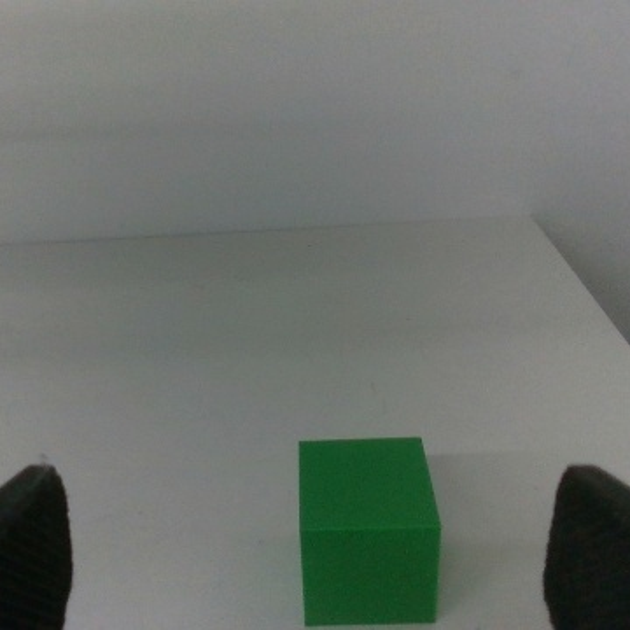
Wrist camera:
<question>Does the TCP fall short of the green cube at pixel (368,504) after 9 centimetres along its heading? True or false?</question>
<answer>True</answer>
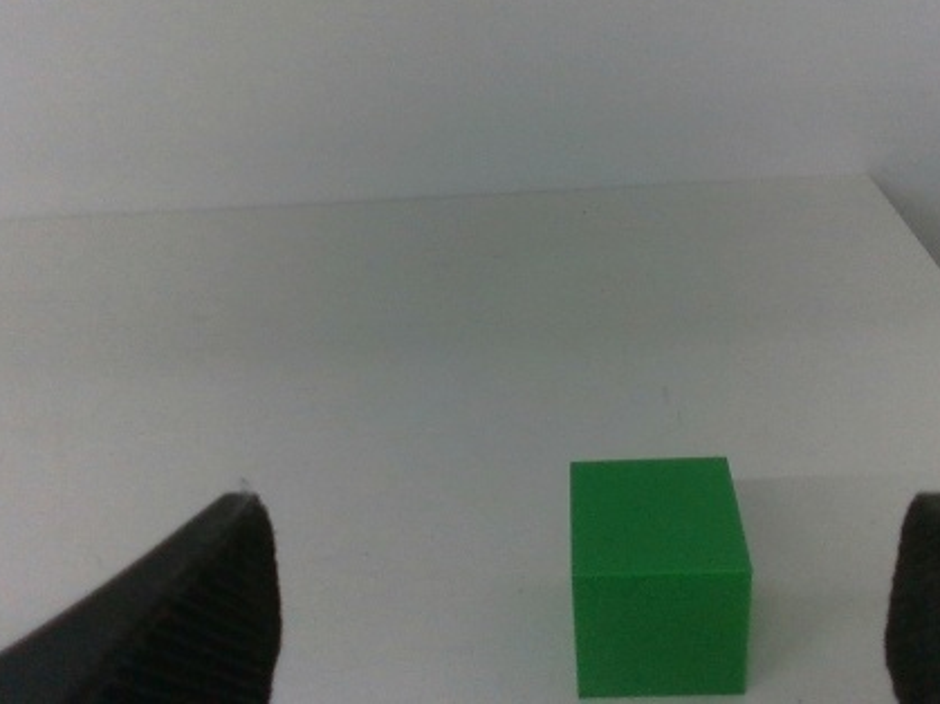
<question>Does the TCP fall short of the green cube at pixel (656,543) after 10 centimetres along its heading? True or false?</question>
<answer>True</answer>
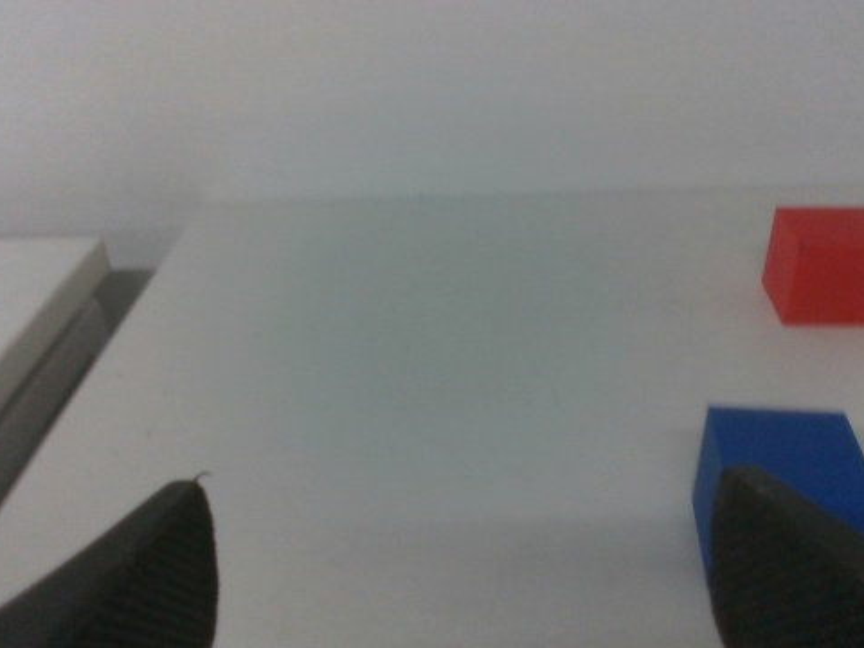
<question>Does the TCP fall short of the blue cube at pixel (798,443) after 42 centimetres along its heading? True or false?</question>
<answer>False</answer>
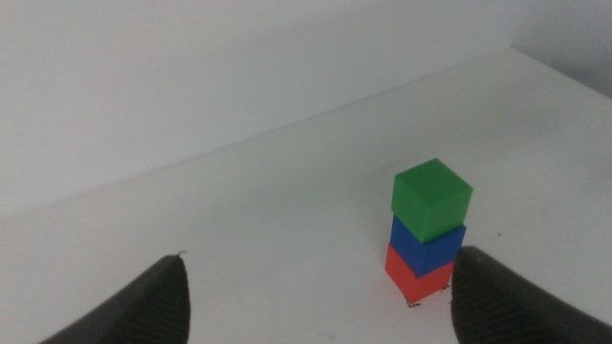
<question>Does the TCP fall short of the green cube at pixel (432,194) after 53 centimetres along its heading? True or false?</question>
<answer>False</answer>
